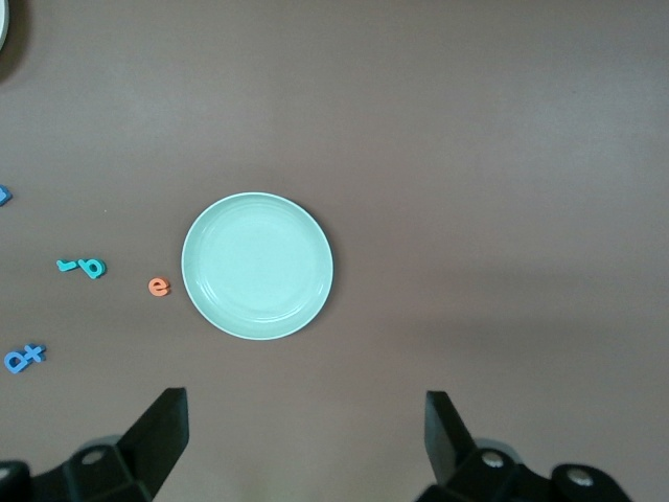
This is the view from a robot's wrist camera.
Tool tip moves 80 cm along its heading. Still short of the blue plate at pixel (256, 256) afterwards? No.
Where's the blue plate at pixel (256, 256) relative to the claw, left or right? Should be left.
